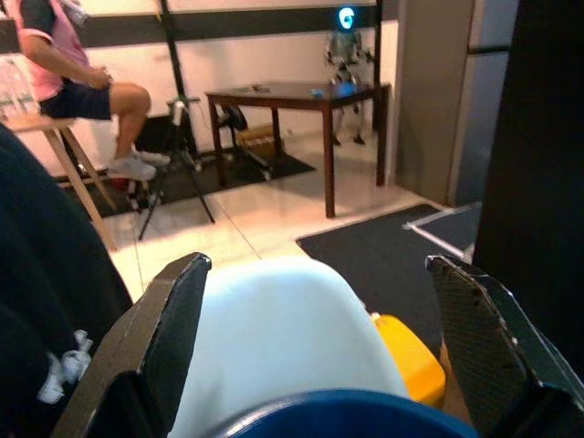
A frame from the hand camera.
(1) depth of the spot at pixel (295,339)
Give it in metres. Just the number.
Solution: 0.398
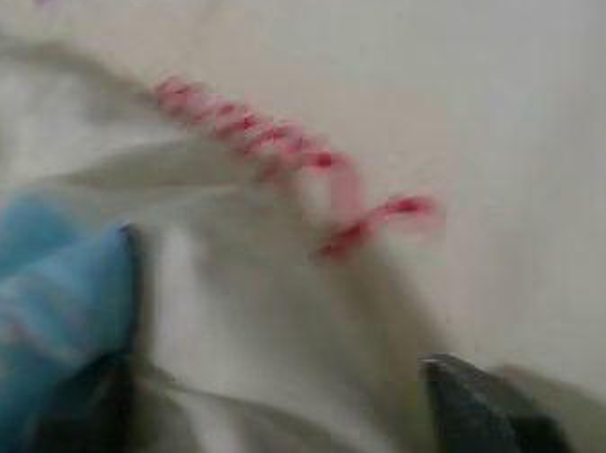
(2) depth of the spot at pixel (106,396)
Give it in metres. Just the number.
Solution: 0.089
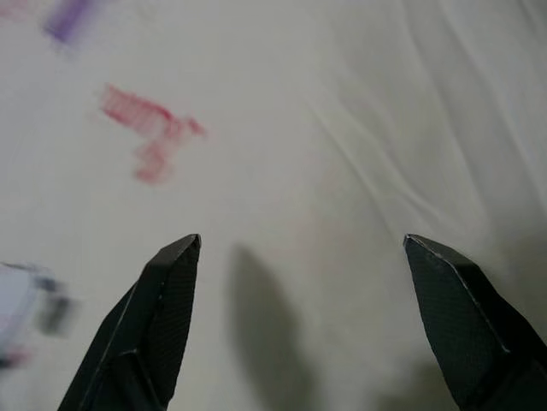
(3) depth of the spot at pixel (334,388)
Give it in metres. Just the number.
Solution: 0.107
